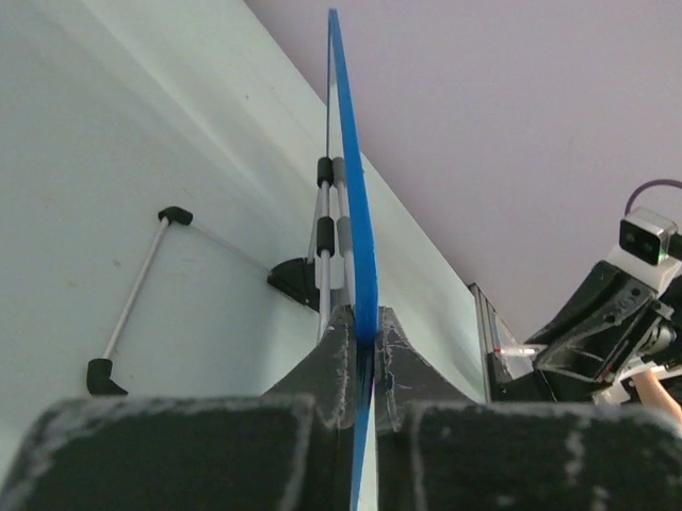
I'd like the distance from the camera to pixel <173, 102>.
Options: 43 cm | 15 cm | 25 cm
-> 43 cm
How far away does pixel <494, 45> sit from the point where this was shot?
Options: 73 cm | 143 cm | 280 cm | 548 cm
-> 73 cm
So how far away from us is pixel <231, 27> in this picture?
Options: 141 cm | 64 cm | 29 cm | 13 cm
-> 64 cm
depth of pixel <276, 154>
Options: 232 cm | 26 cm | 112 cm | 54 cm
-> 54 cm
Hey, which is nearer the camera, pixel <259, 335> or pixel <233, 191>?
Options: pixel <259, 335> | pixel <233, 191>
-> pixel <259, 335>
